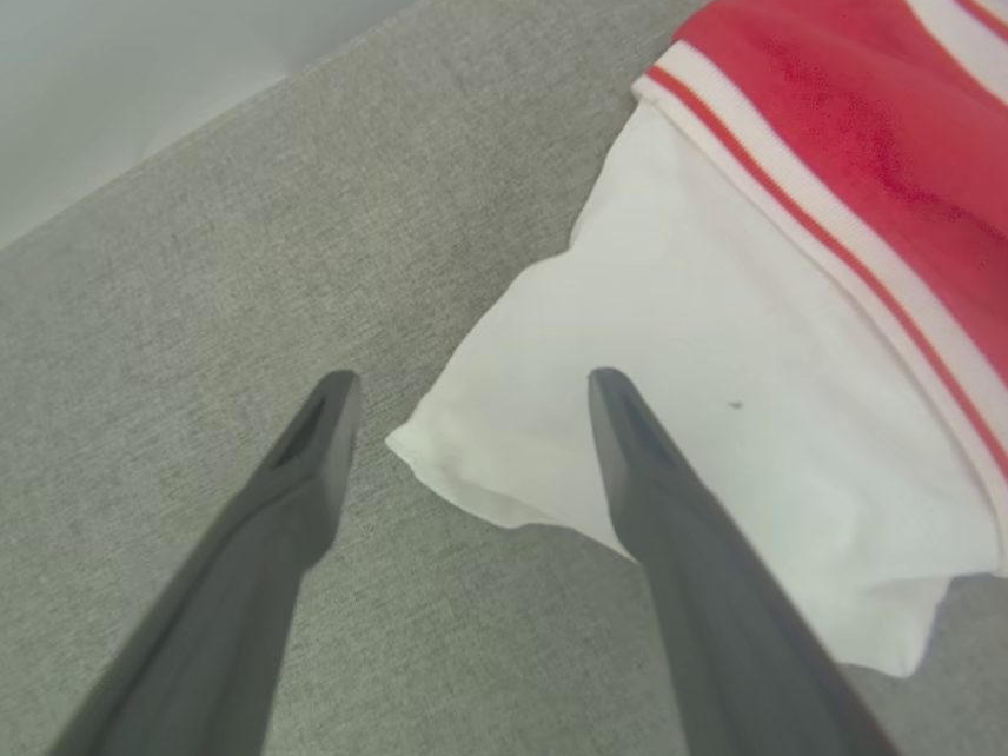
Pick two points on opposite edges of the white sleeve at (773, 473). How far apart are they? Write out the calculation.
Real span ≈ 12.6 cm
Endpoints: (517, 279), (939, 599)
Span in the image = √((939 - 517)² + (599 - 279)²) = 530 px
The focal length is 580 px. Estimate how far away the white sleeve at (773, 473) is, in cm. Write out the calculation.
Distance = focal length × real span / span in the image = 580 × 12.6 / 530 = 13.8 cm
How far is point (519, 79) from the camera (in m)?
0.179
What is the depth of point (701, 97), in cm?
16.2
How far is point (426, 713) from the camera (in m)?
0.143
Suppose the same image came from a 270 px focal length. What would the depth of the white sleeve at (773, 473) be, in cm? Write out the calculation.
Distance = focal length × real span / span in the image = 270 × 12.6 / 530 = 6.4 cm
